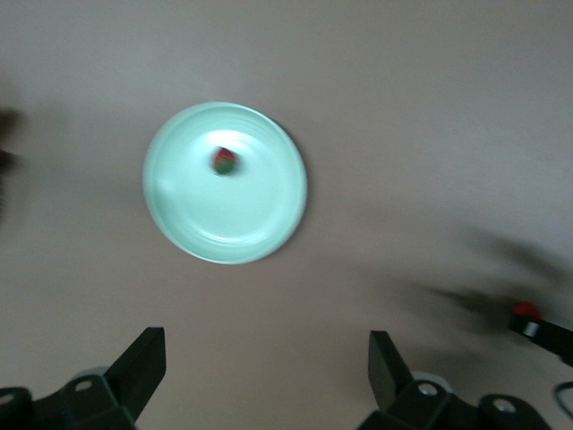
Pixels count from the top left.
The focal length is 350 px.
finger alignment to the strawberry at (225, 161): 68 mm to the left and 108 mm up
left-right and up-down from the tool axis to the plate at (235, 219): 60 mm to the left and 35 mm up
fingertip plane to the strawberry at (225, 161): 266 mm
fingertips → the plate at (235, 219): 301 mm
